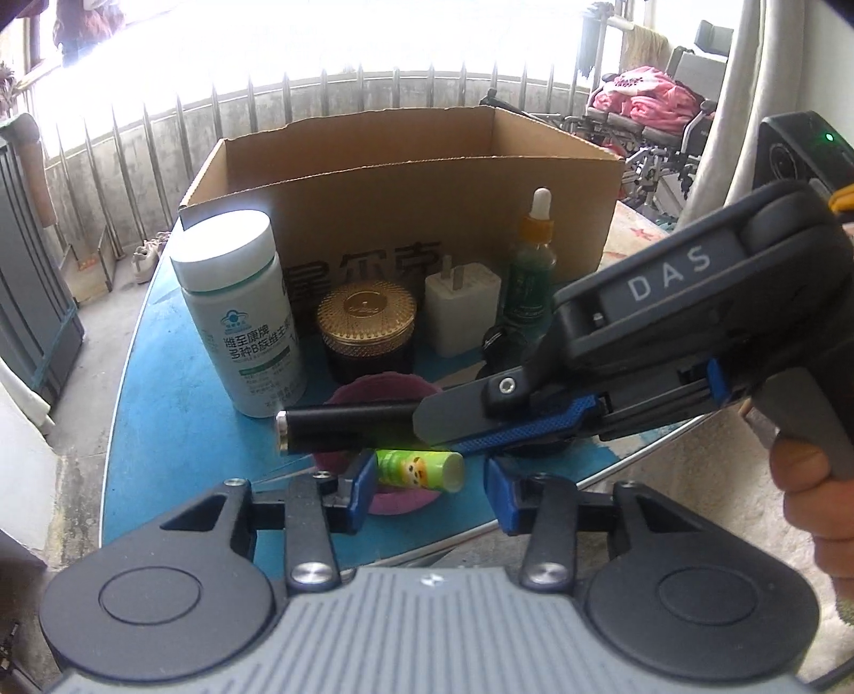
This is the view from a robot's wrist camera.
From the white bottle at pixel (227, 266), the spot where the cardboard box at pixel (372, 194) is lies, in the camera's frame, 2.1 inches to the right, 2.2 inches up and 2.5 inches forward.
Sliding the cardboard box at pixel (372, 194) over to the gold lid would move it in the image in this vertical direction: down.
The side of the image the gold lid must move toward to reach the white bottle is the left.
